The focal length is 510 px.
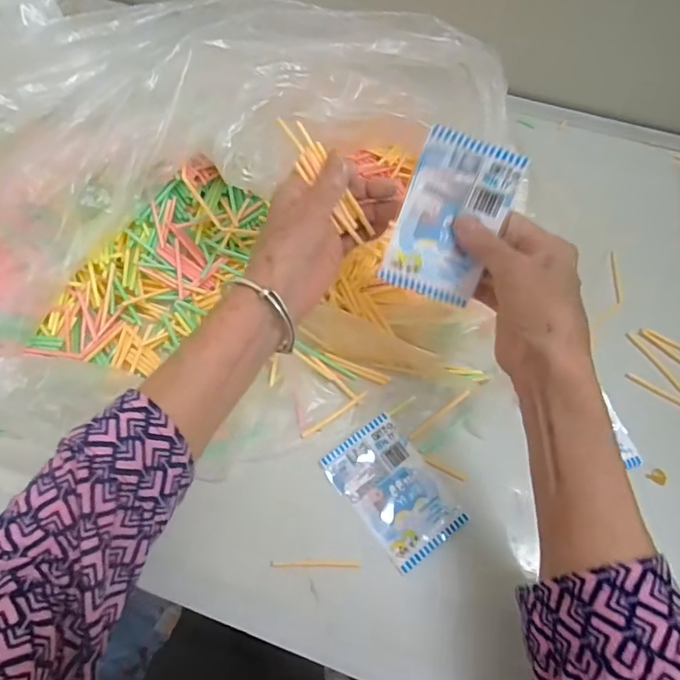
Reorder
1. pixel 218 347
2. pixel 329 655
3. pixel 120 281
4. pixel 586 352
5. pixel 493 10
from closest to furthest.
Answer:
pixel 586 352 < pixel 218 347 < pixel 329 655 < pixel 120 281 < pixel 493 10

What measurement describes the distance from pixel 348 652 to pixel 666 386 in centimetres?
34.5

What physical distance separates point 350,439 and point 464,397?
0.333 feet

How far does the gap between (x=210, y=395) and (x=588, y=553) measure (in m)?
0.230

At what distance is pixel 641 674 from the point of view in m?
0.245

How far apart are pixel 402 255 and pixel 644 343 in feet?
0.890

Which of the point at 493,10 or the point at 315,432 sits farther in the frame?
the point at 493,10

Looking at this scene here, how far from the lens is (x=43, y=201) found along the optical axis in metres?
0.432

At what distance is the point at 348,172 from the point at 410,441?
21.5 centimetres

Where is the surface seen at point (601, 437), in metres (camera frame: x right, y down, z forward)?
(0.139, 0.052, 0.272)

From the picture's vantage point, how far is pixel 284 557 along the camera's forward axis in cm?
37.9

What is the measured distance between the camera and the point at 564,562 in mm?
279

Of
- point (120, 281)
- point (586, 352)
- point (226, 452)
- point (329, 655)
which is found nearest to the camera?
point (586, 352)

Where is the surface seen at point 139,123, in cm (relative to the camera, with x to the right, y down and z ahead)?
(-16.3, -17.6, 41.3)

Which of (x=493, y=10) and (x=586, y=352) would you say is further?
(x=493, y=10)

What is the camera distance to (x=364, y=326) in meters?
0.450

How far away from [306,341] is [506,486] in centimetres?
20.5

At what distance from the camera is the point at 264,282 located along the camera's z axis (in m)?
0.321

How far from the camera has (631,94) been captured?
62.4 centimetres

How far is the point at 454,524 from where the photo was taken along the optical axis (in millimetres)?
387

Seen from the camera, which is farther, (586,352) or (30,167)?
(30,167)

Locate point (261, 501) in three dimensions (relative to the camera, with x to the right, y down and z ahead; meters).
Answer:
(-0.061, 0.125, 0.396)

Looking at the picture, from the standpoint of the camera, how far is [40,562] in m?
0.261
